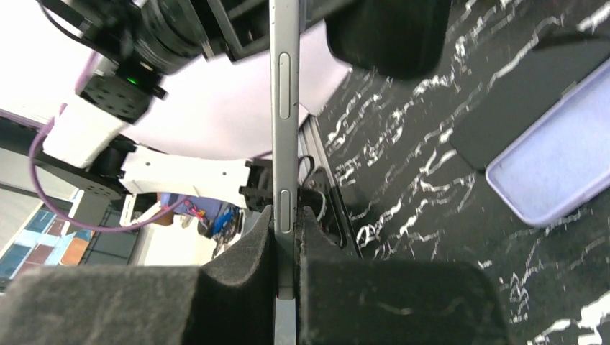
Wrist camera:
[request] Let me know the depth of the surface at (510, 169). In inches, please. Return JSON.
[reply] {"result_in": 11.3}
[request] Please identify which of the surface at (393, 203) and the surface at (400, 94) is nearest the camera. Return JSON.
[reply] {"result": "surface at (393, 203)"}
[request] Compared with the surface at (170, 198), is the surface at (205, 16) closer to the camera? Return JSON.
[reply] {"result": true}
